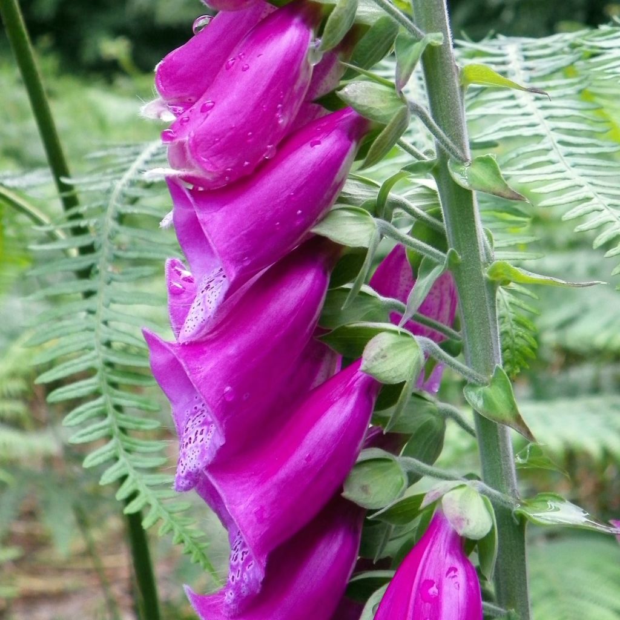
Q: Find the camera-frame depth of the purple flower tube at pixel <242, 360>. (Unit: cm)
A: I'd estimate 23 cm.
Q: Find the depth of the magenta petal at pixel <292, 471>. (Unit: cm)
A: I'd estimate 22 cm.
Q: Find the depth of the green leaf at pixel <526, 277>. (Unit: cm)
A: I'd estimate 23 cm.
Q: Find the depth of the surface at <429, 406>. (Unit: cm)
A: I'd estimate 24 cm.
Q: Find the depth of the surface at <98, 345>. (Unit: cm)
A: I'd estimate 30 cm.
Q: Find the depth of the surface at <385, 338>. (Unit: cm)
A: I'd estimate 23 cm.
